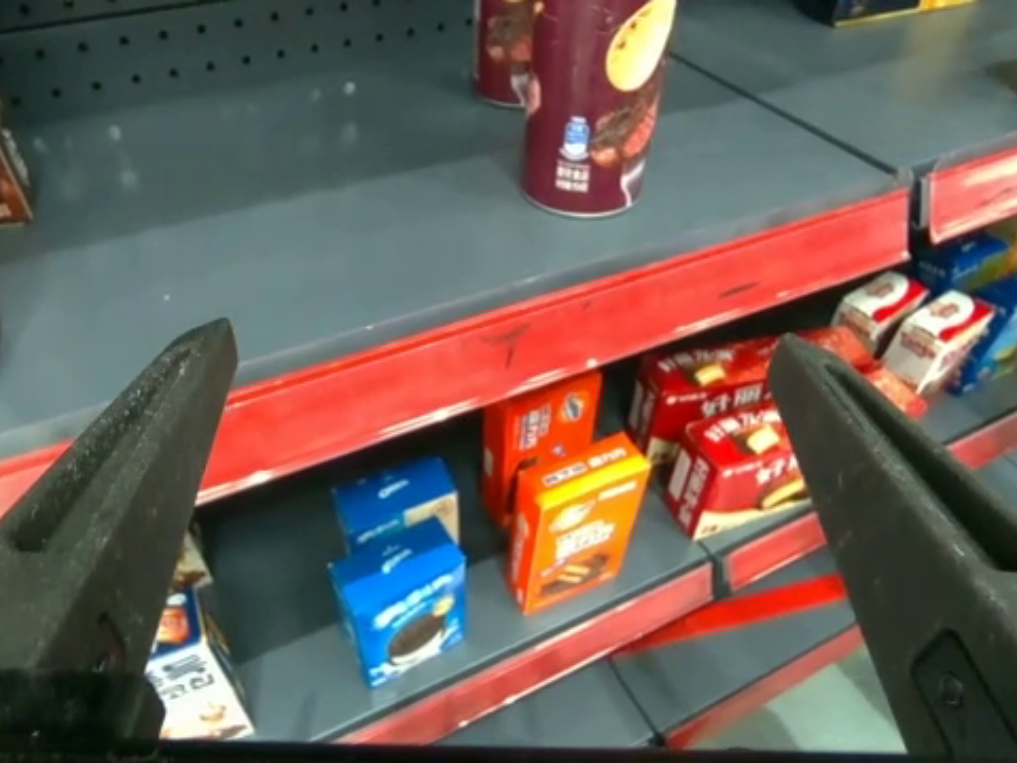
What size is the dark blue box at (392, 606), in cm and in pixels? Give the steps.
Actual size: about 9.6 cm
Edges: (347, 624), (462, 580)
Apparent size = sqrt((462 - 347)^2 + (624 - 580)^2) = 123 px
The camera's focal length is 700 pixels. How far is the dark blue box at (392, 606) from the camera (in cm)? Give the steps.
Depth = focal length * actual size / apparent size = 700 * 9.6 / 123 = 54.6 cm
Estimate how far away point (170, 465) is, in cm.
10.2
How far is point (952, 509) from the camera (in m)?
0.090
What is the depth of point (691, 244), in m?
0.354
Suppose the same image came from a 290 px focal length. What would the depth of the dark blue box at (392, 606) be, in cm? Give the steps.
Depth = focal length * actual size / apparent size = 290 * 9.6 / 123 = 22.6 cm
